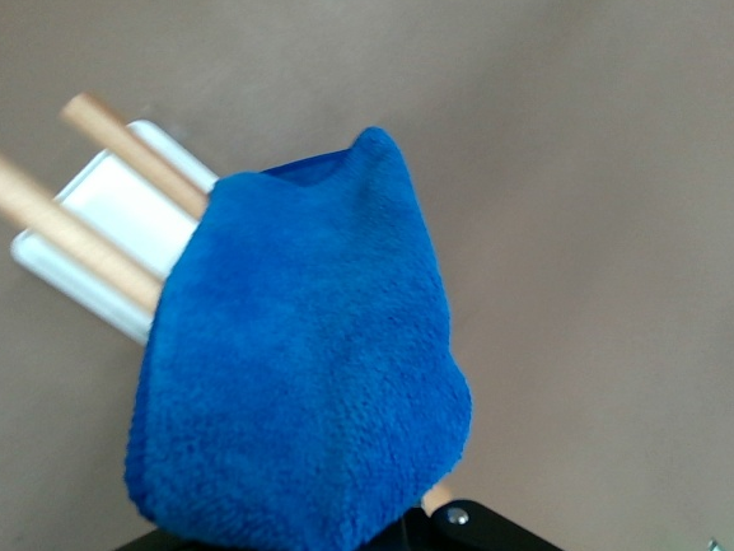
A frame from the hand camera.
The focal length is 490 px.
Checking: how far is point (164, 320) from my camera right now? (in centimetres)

around 9.4 centimetres

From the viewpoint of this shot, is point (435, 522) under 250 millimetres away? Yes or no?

yes

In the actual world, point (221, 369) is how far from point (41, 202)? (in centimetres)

around 12.9 centimetres

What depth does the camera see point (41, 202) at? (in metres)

around 0.173 metres

